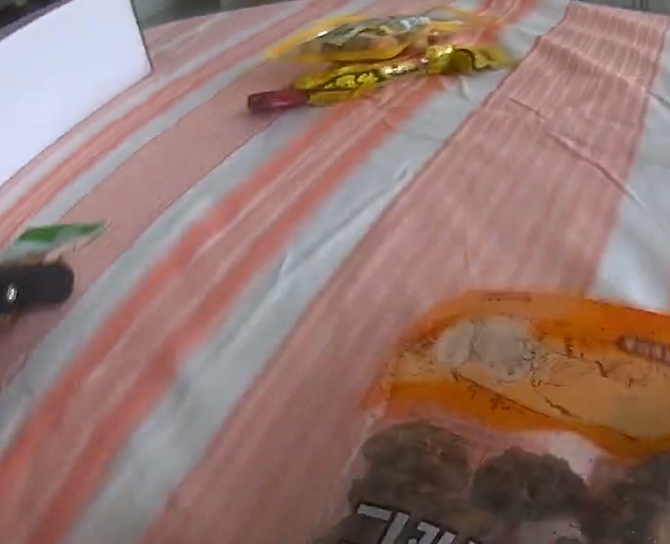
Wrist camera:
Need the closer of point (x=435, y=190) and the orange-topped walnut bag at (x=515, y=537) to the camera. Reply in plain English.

It looks like the orange-topped walnut bag at (x=515, y=537) is nearer.

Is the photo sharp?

No, it's somewhat blurry.

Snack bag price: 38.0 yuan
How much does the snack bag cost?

38.0 yuan

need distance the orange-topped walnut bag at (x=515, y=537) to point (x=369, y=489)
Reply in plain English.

~2.8 centimeters

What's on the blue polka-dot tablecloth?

The cloth is striped pink and white, not blue polka-dot.

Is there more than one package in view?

Yes, several packages are in view.

